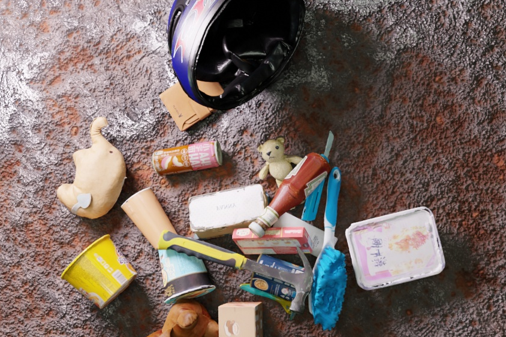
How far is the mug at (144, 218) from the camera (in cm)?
120.7
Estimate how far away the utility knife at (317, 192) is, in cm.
116.0
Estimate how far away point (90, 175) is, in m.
1.194
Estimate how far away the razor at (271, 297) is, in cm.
116.4
